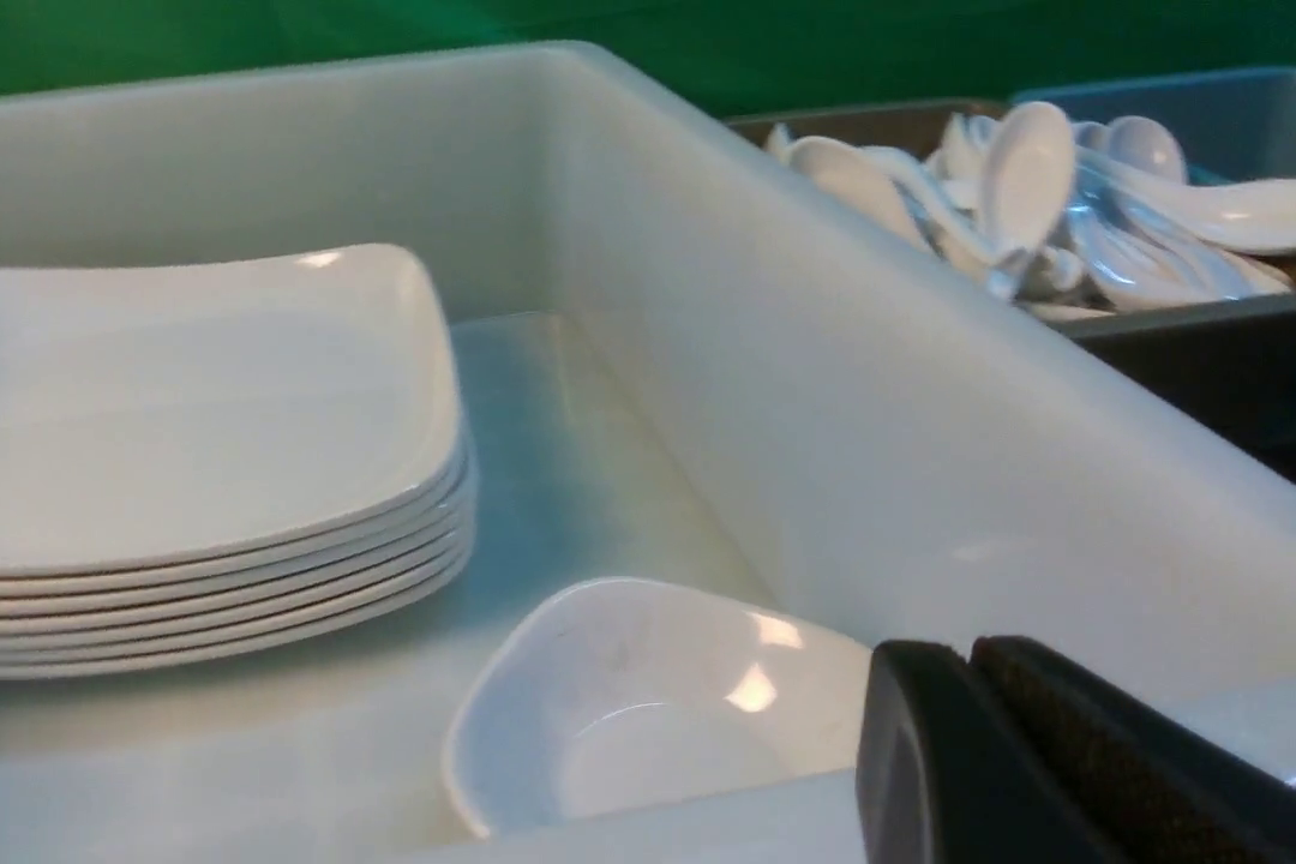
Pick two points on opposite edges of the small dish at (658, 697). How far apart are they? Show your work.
True span: about 13.0 cm
Edge pixels: (452, 725), (865, 647)
Span in the image = sqrt((865 - 452)^2 + (725 - 647)^2) = 420 px
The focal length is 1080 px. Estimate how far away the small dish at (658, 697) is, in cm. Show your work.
Depth = focal length * true span / span in the image = 1080 * 13.0 / 420 = 33.4 cm
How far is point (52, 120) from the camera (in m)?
0.529
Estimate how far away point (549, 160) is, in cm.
58.0
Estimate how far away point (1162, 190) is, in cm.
49.5
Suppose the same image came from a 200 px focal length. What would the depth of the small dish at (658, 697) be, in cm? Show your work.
Depth = focal length * true span / span in the image = 200 * 13.0 / 420 = 6.2 cm
